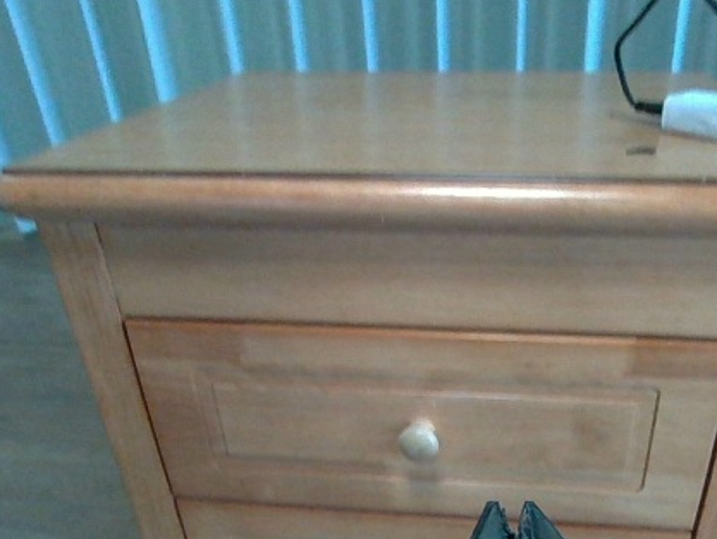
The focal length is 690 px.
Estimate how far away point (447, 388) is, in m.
0.42
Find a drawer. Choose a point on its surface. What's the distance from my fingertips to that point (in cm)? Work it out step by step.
Where the fingertips would meet: pixel (491, 519), depth ≈ 10.0 cm
Drawer: pixel (274, 415), depth ≈ 45.2 cm
Ahead = object depth - fingertip depth = 45.2 - 10.0 = 35.2 cm
Right of the fingertips ≈ -11.6 cm
Down from the fingertips ≈ 1.1 cm
Distance = √(ahead² + right² + down²) = √(35.2² + (-11.6)² + 1.1²) = 37.1 cm
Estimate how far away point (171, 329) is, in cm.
42.5
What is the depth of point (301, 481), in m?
0.48
